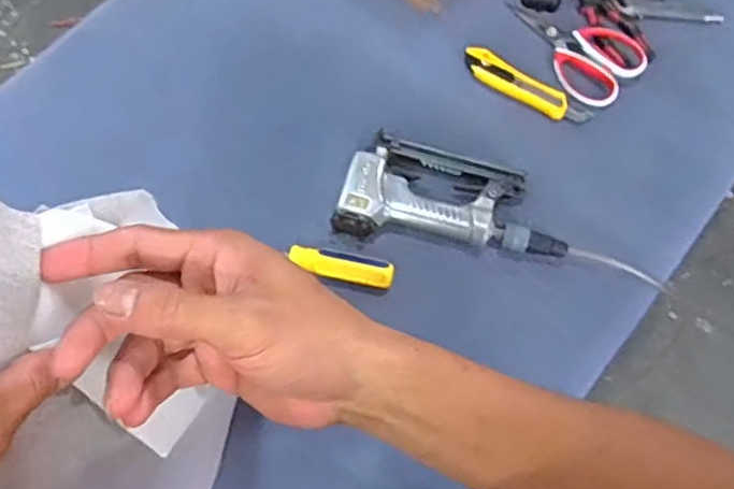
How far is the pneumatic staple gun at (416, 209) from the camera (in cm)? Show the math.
Opposite edges: (343, 181), (569, 247)
Actual span across the line of sight: about 26.5 cm
Apparent span = sqrt((569 - 343)^2 + (247 - 181)^2) = 235 px
Focal length: about 660 px
Depth = focal length * actual span / apparent span = 660 * 26.5 / 235 = 74.4 cm
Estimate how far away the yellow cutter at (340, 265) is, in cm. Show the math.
Opposite edges: (287, 255), (394, 278)
Actual span across the line of sight: about 11.8 cm
Apparent span = sqrt((394 - 287)^2 + (278 - 255)^2) = 109 px
Depth = focal length * actual span / apparent span = 660 * 11.8 / 109 = 71.4 cm
